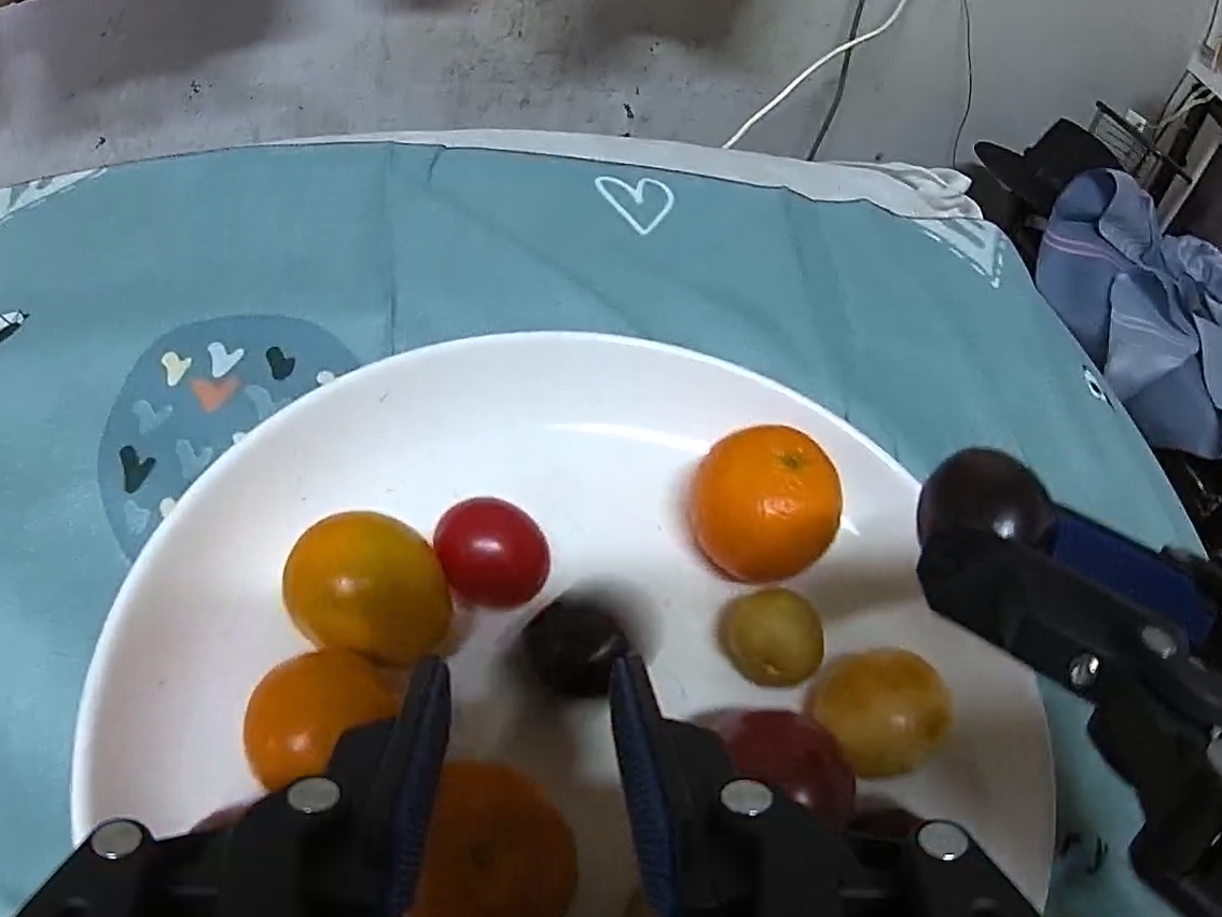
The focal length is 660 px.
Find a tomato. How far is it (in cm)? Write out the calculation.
Pixel: (495, 555)
Edges: (466, 500), (519, 605)
Size in the image = sqrt((519 - 466)**2 + (605 - 500)**2) = 118 px
Actual size ~ 3.0 cm
Distance from the camera = focal length * actual size / size in the image = 660 * 3.0 / 118 = 16.8 cm
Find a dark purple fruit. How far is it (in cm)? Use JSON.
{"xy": [980, 487], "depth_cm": 10.4}
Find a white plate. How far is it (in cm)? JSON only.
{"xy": [584, 429], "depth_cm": 20.6}
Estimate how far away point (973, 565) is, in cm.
9.6
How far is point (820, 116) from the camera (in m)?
0.77
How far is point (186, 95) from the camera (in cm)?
62.3
